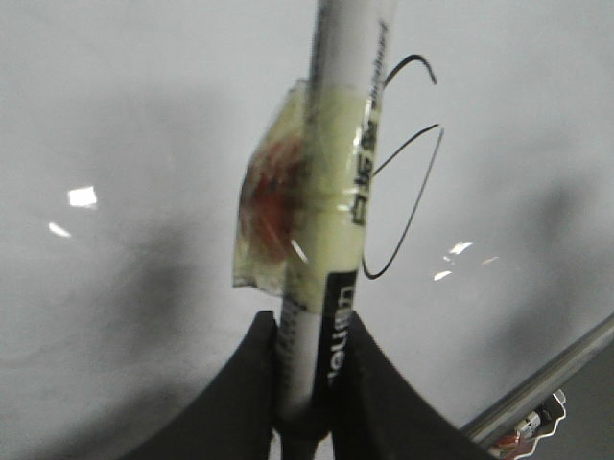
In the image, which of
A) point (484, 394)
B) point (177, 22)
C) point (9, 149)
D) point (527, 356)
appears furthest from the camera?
point (527, 356)

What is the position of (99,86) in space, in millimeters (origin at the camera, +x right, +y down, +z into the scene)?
(-57, -34, 130)

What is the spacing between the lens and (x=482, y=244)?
250 millimetres

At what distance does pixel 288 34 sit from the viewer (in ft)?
0.552

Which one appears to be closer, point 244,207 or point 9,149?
point 244,207

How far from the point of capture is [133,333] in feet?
0.462

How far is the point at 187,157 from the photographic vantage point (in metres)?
0.146

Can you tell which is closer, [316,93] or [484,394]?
[316,93]

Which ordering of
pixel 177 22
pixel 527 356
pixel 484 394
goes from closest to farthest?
pixel 177 22
pixel 484 394
pixel 527 356

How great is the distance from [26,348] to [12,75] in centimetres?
7.0

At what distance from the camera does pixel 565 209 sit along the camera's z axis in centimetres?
30.8

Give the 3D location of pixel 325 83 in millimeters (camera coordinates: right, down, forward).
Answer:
(3, -19, 70)

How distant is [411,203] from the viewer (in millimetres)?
213

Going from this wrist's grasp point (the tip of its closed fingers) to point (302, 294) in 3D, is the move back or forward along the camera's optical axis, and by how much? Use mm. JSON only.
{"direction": "back", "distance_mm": 38}

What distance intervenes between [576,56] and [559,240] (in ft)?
0.383

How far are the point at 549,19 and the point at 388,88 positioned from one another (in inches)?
5.71

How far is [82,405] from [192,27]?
115mm

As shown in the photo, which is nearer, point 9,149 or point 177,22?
point 9,149

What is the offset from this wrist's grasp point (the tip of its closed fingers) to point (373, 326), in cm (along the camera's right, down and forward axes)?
(2.8, 1.6, 8.4)

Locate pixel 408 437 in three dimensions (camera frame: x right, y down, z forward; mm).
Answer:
(14, 32, 67)

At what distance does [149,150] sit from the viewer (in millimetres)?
139

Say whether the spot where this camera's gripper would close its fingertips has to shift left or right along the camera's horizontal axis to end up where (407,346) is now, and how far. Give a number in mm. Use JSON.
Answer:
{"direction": "right", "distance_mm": 46}

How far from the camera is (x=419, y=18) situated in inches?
8.25

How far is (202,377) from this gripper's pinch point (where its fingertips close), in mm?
56

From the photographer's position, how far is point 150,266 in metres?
0.142

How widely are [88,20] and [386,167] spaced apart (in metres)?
0.122

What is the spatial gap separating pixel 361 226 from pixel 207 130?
89mm
